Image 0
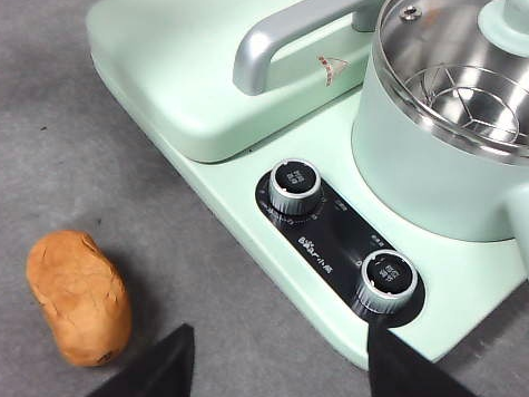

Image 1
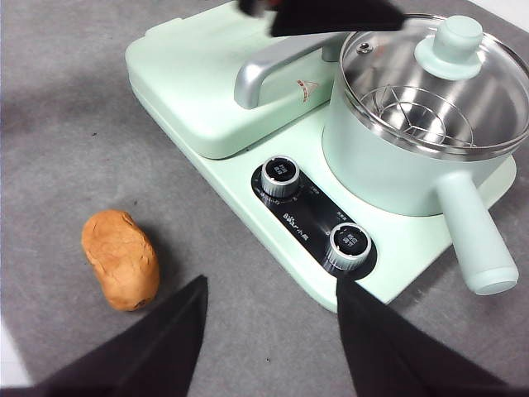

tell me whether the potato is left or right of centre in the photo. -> left
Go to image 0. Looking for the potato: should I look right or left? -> left
